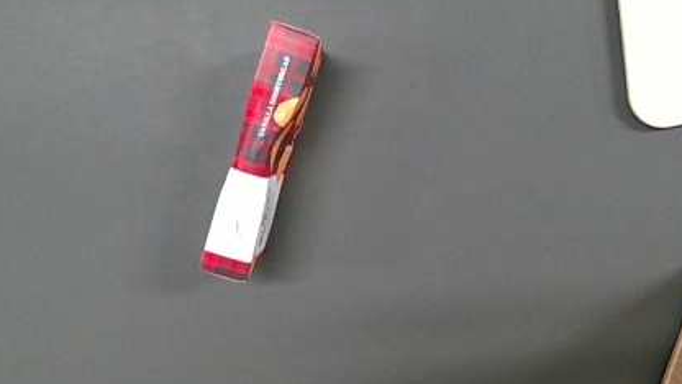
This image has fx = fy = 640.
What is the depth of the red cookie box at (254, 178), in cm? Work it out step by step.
Physical size ~ 21.0 cm
Opposite edges: (225, 277), (299, 29)
Size in pixels = sqrt((299 - 225)**2 + (277 - 29)**2) = 259 px
Depth = focal length * physical size / size in pixels = 640 * 21.0 / 259 = 51.9 cm
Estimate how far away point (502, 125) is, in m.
0.61
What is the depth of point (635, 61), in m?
0.60
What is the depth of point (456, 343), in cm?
65.3
